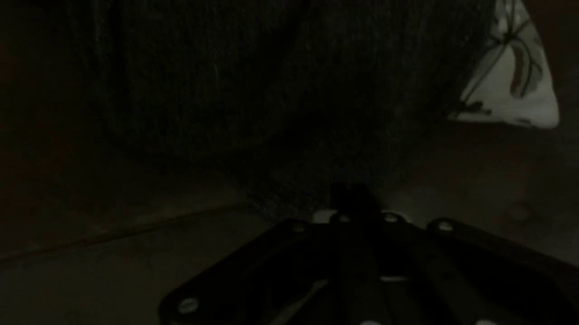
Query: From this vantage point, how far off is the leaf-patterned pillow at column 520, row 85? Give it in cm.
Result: 29.9cm
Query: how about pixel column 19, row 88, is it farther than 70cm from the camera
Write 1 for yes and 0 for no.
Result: 0
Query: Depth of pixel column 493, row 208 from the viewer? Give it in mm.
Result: 382mm
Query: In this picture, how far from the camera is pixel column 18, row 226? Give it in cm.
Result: 29.9cm
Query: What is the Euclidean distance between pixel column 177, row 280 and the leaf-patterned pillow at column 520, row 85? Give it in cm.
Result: 37.0cm
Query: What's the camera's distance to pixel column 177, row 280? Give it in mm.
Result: 328mm
